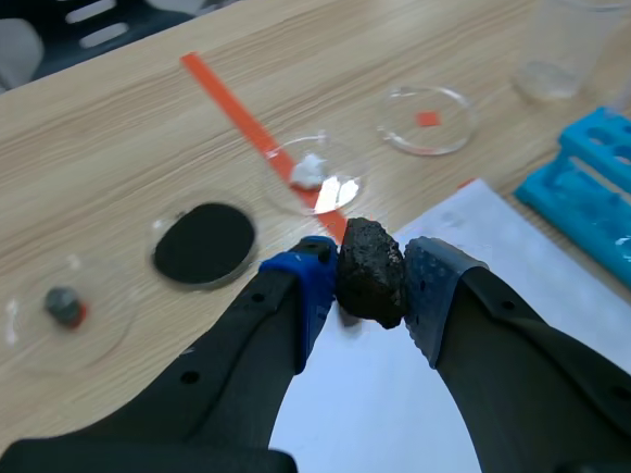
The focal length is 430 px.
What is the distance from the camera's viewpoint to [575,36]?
1.257 ft

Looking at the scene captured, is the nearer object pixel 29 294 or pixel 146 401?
pixel 146 401

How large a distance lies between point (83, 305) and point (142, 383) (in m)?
0.08

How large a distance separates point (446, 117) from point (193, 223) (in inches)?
10.11

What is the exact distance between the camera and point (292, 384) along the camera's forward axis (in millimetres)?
277

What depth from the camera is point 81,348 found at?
0.30 m

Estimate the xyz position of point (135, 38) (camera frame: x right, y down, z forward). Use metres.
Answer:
(-0.445, -0.488, 1.071)

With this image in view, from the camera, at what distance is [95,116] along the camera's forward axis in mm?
436

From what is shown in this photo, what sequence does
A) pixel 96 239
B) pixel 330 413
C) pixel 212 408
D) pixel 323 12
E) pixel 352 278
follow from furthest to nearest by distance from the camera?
pixel 323 12 → pixel 96 239 → pixel 330 413 → pixel 352 278 → pixel 212 408

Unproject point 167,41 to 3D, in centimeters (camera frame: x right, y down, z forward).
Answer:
(-17.1, -22.6, 50.3)

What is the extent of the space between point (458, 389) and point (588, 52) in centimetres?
40.7

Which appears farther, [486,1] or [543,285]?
[486,1]

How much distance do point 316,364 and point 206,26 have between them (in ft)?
1.41

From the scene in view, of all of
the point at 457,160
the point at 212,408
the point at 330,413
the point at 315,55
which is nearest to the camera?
the point at 212,408

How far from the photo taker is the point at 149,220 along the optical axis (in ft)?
1.18

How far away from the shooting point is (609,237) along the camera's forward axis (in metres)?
0.31

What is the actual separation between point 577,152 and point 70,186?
0.41 metres

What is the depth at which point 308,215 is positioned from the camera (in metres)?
0.35

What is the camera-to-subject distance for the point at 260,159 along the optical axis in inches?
15.51

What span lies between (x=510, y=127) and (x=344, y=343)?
267 millimetres

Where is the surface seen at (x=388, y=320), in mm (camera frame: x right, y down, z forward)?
(24, 27, 139)

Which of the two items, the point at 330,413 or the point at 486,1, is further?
the point at 486,1

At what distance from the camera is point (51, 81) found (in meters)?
0.47
